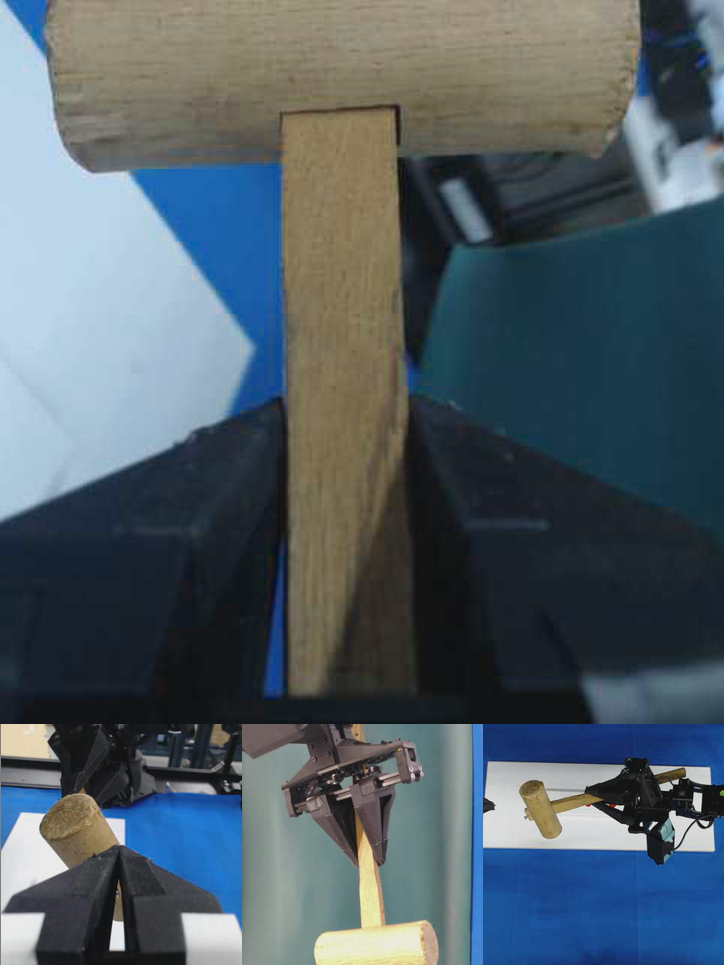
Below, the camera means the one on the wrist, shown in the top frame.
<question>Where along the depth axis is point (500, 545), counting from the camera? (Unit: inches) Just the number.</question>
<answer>3.1</answer>
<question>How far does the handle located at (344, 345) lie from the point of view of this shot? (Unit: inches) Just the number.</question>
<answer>5.4</answer>
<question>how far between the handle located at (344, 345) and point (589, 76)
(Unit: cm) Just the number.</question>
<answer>5.6</answer>
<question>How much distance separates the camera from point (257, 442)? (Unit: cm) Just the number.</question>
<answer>11.4</answer>
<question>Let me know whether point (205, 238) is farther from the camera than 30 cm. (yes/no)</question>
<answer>yes</answer>
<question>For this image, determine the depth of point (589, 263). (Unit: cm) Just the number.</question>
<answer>66.1</answer>
